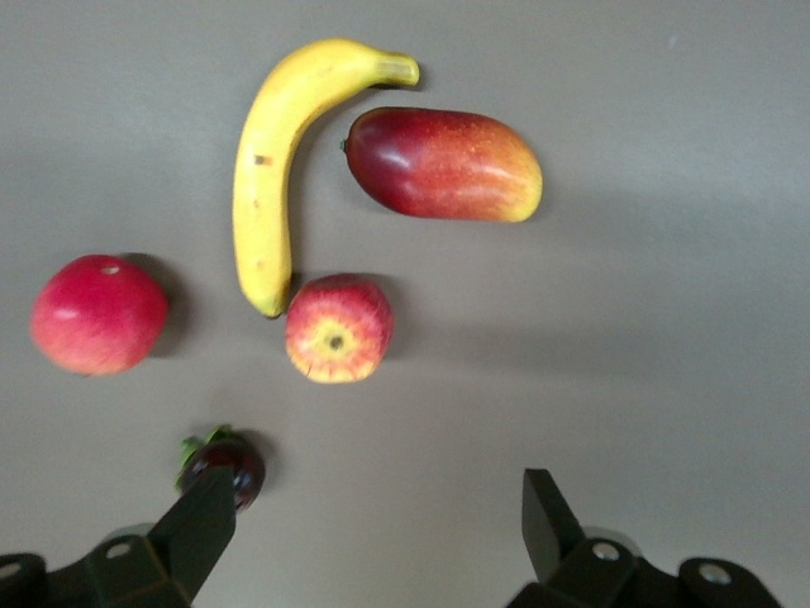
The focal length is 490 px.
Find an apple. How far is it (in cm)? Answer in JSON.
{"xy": [337, 329], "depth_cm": 29.7}
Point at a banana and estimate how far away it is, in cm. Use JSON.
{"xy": [272, 164], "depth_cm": 29.9}
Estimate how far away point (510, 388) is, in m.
0.37
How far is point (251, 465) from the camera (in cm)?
36.6
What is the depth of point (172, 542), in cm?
11.4
